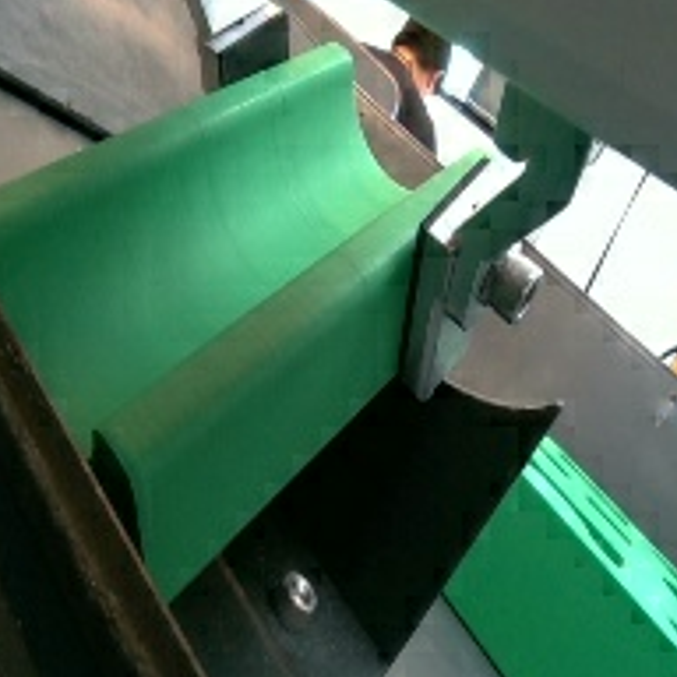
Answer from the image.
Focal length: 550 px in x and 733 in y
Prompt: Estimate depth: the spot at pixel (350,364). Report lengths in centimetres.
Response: 10.6 cm

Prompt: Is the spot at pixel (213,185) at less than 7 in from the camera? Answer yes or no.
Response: yes

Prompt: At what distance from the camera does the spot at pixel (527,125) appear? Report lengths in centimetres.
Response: 9.3 cm

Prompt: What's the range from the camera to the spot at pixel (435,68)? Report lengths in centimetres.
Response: 187.8 cm

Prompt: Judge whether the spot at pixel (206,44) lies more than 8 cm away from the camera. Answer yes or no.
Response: yes

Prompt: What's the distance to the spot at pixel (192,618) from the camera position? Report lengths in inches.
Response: 4.3 in

